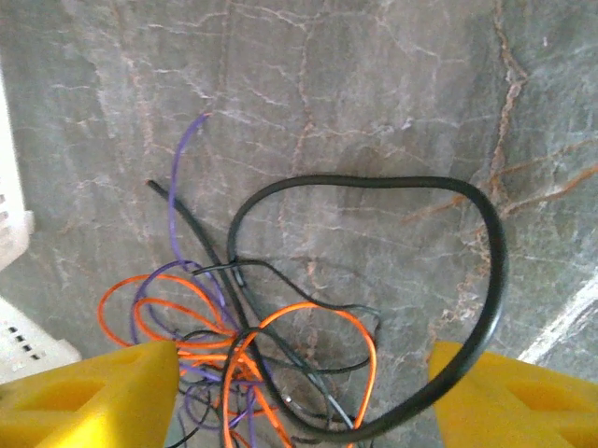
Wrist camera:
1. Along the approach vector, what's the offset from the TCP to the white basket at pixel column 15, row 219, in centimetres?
11.3
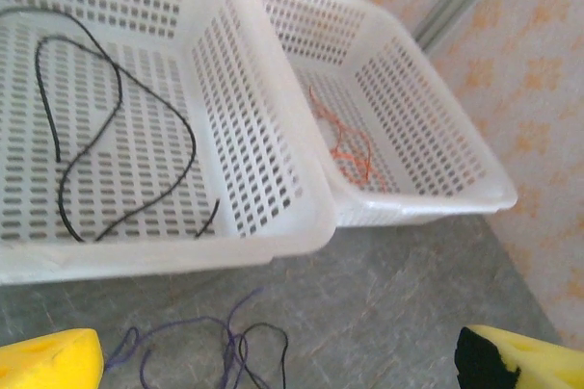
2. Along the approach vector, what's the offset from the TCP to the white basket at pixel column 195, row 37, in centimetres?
39.7
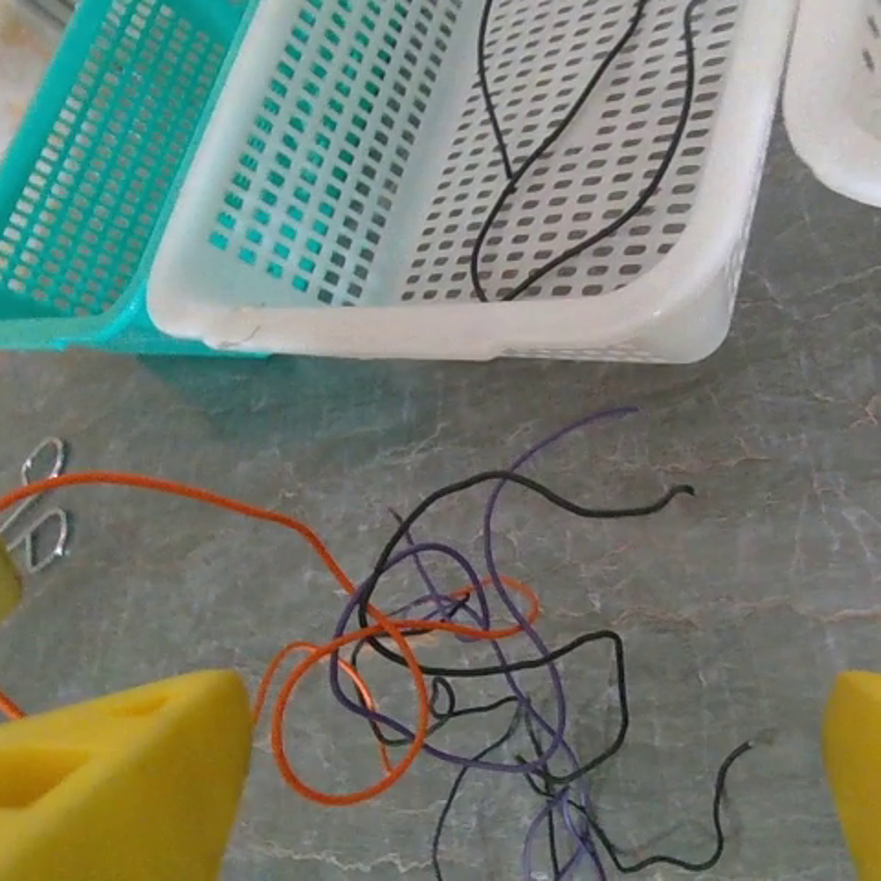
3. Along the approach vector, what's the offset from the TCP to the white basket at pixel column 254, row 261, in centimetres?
27.0
